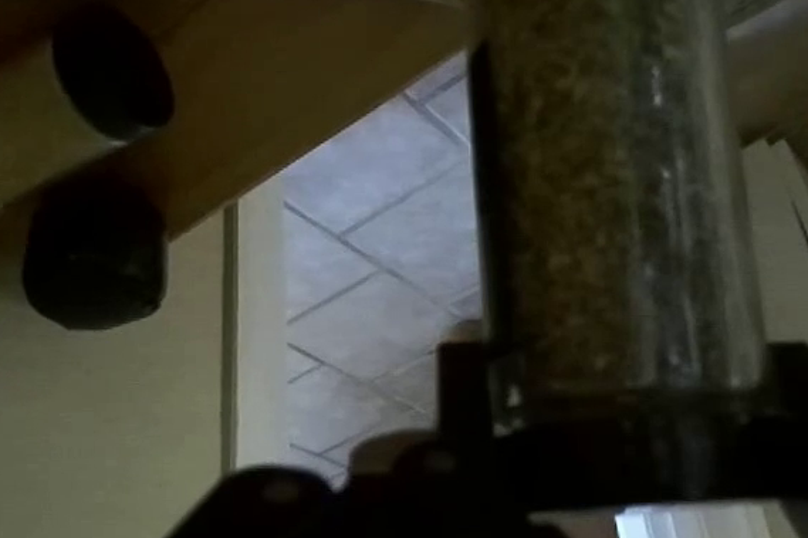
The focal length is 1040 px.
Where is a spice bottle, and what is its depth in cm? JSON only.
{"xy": [621, 273], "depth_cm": 15.1}
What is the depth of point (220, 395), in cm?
54.9
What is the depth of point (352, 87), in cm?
39.2
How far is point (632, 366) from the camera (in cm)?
14.9
